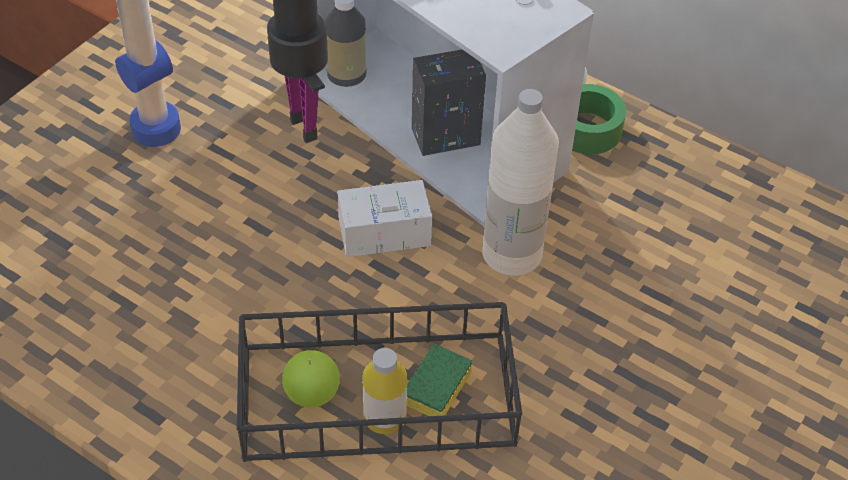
Checking: how far is the bottle at x=346, y=44 from my camera right now? Answer: 2.00 metres
What's the distance to the sponge at x=437, y=381 from the camera position? Answer: 1.68 metres
Less than 4 metres from the camera: is that where the surface at x=245, y=247 is? Write 1 for yes and 0 for no. Answer: 1
Please report the distance between the lens and the surface at x=143, y=94. Answer: 1.92 metres
Say which is more distant from the camera: the surface at x=319, y=385 or the surface at x=708, y=31. Answer: The surface at x=708, y=31
Between the surface at x=213, y=12 and the surface at x=500, y=247, which is nearer the lens? Answer: The surface at x=500, y=247
Report the depth value at the surface at x=314, y=116. Answer: 1.55 metres
Taking depth into account, what's the distance between the bottle at x=346, y=44 and the sponge at x=437, y=381? Answer: 0.61 metres
